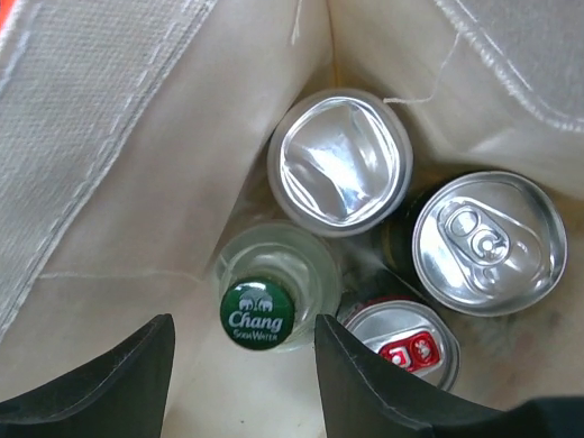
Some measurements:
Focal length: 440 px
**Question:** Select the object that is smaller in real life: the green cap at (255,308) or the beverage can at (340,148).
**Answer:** the green cap

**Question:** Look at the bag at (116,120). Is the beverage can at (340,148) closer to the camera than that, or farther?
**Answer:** farther

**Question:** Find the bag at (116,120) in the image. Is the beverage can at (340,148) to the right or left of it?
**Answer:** right

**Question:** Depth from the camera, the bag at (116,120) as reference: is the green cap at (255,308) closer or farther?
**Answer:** farther

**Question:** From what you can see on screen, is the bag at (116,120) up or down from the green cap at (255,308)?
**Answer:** up

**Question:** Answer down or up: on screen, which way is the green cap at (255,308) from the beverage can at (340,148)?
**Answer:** down

